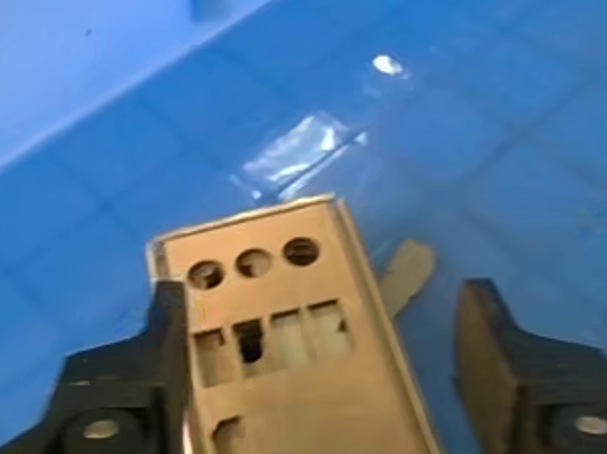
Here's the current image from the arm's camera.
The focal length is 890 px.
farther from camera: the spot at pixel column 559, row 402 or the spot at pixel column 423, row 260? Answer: the spot at pixel column 423, row 260
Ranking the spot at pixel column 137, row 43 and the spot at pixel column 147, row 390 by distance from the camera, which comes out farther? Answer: the spot at pixel column 137, row 43
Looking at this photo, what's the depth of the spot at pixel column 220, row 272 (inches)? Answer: approx. 8 inches
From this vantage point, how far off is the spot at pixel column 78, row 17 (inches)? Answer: approx. 10 inches
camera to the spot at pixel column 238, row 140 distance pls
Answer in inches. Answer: approx. 10 inches
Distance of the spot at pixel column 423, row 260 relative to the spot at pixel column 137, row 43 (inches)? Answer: approx. 4 inches
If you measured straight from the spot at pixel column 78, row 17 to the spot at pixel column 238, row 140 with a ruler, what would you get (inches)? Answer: approx. 2 inches
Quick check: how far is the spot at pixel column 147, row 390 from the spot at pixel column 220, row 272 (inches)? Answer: approx. 3 inches
